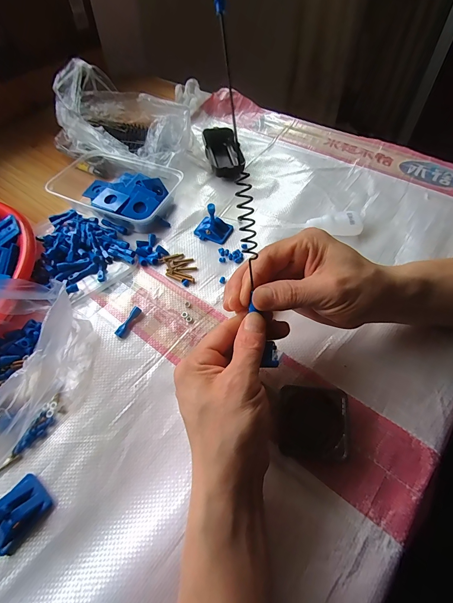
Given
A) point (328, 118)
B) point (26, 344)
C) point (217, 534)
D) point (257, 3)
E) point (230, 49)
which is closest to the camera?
point (217, 534)

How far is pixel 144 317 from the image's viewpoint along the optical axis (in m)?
0.331

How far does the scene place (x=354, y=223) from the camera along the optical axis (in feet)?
1.197

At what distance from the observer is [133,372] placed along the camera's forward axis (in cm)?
29.6

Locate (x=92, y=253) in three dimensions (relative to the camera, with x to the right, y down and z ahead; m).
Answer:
(-0.170, -0.061, 0.375)

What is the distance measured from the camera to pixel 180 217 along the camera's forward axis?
41.9 centimetres

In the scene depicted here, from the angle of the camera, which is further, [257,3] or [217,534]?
[257,3]

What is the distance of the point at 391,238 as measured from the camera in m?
0.370

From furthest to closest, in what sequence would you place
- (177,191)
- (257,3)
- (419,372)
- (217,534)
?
(257,3) > (177,191) > (419,372) > (217,534)

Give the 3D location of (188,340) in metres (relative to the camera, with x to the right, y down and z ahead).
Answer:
(-0.040, 0.040, 0.310)

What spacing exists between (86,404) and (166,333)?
10.0 centimetres

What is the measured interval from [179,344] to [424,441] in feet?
0.761

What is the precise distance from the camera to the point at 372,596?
0.647 ft

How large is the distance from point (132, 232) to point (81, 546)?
1.099 feet

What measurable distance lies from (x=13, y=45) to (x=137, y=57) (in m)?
0.260

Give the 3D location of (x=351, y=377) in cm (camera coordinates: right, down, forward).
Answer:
(11.7, 7.1, 27.8)

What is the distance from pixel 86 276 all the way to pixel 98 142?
0.239m

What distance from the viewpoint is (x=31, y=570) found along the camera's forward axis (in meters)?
0.218

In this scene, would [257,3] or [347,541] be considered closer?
[347,541]

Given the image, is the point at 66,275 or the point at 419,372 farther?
the point at 66,275

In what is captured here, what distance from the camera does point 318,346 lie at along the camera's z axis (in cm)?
29.8

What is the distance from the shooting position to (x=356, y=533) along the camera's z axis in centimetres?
21.4

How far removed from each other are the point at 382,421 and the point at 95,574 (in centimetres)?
24.8
